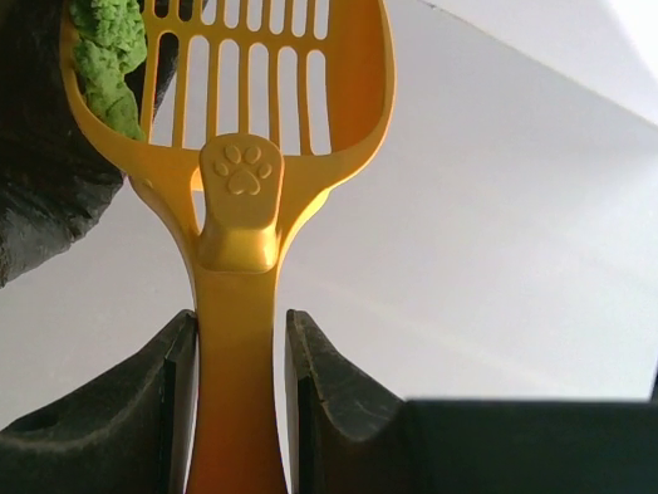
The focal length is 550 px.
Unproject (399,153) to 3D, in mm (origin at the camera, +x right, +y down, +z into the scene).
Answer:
(81, -109, 655)

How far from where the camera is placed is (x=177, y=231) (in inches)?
5.34

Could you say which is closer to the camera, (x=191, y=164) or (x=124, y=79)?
(x=191, y=164)

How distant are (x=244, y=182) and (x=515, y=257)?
0.628 meters

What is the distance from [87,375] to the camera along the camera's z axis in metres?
0.528

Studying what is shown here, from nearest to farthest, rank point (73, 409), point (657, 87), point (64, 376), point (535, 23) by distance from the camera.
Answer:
point (73, 409) < point (64, 376) < point (535, 23) < point (657, 87)

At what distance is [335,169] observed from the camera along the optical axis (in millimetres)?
153

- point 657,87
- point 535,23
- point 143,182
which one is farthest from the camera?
point 657,87

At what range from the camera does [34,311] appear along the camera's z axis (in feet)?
1.692

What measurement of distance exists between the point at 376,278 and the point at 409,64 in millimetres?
260

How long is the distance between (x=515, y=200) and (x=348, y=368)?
2.144ft

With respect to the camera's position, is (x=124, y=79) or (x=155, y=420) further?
(x=124, y=79)

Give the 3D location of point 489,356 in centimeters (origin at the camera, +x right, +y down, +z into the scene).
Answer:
(19.0, 13.2, 67.8)

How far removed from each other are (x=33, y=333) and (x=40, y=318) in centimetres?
1.6

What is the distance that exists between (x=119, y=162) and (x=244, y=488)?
0.280 feet

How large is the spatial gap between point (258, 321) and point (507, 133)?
2.132ft

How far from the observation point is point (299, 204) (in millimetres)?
144

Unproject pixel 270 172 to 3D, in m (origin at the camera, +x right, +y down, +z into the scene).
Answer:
(-0.014, -0.017, 0.125)

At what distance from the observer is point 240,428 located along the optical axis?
115 mm

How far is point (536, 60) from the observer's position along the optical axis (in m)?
0.732

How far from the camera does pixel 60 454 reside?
43 millimetres

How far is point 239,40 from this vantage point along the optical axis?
186 millimetres

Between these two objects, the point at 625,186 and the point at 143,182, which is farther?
the point at 625,186
